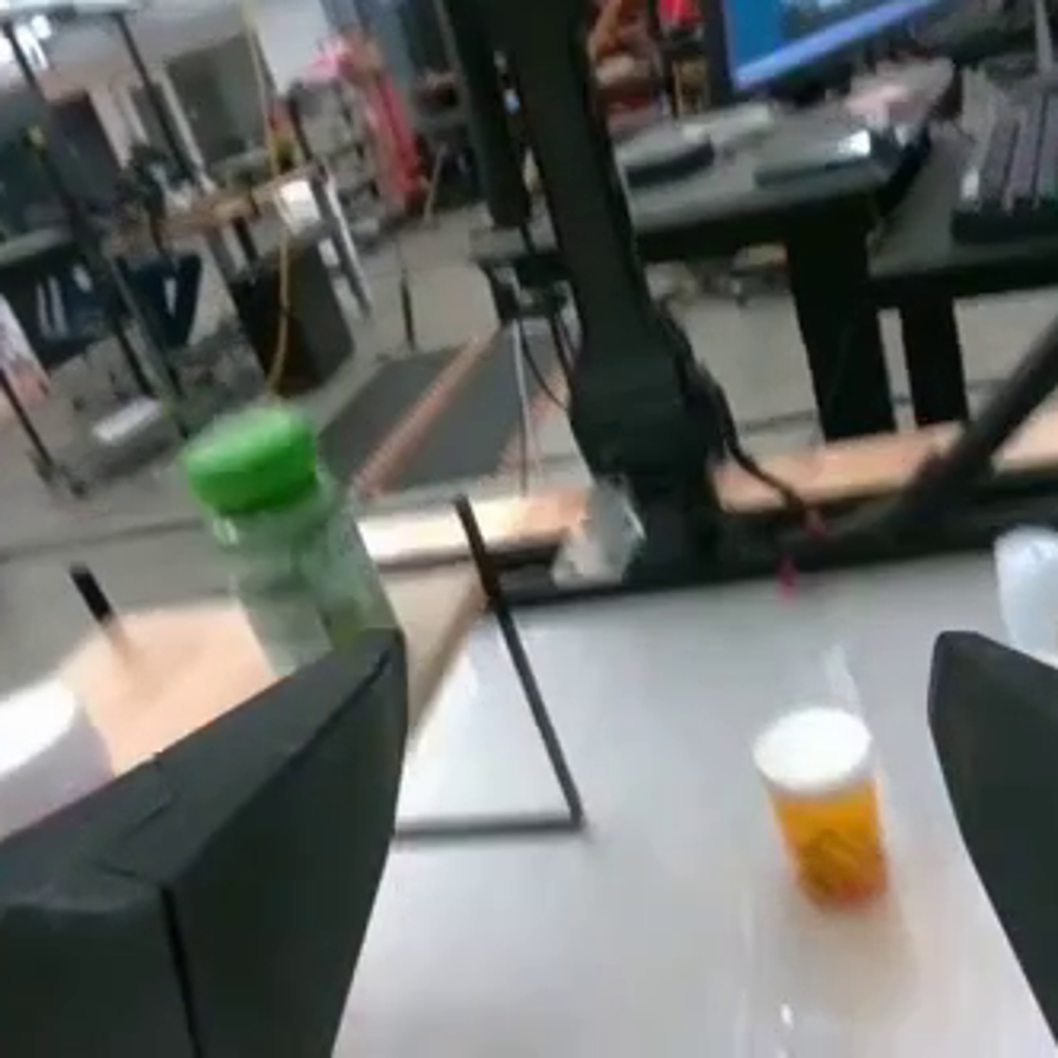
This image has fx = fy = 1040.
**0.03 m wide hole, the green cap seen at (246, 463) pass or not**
no

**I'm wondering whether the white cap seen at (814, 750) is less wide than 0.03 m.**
no

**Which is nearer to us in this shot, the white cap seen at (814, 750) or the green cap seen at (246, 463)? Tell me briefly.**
The green cap, by the look of it.

